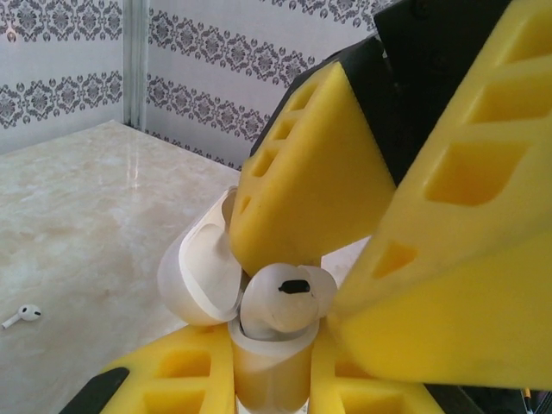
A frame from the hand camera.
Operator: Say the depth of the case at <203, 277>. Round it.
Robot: Around 8 cm.
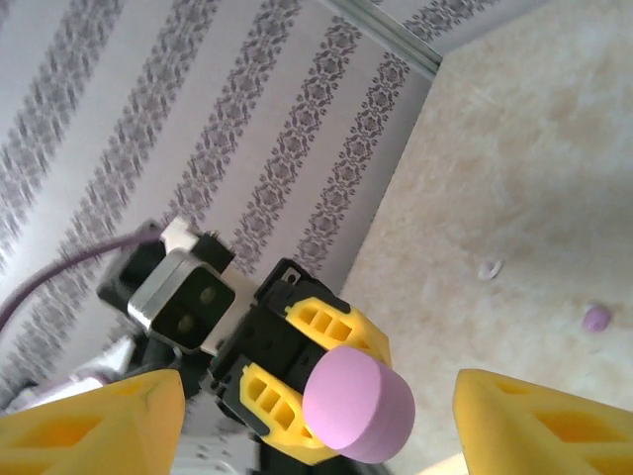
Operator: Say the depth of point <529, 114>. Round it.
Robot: Around 52 cm.
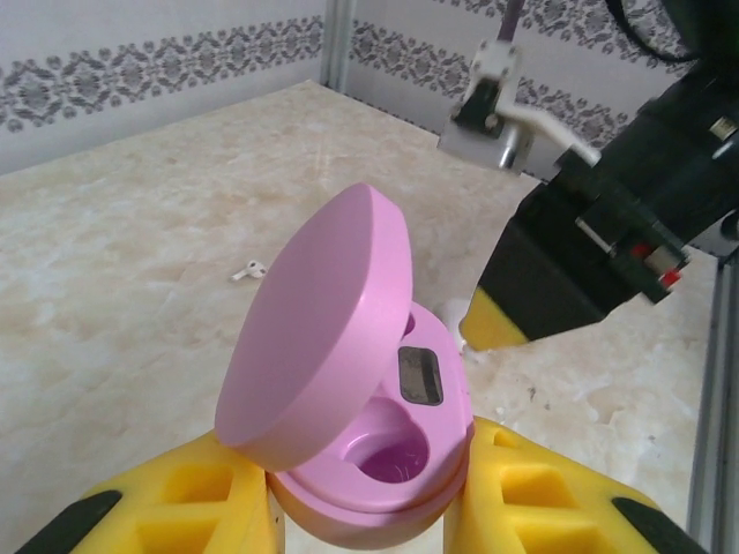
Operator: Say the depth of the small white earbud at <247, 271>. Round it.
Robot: Around 43 cm.
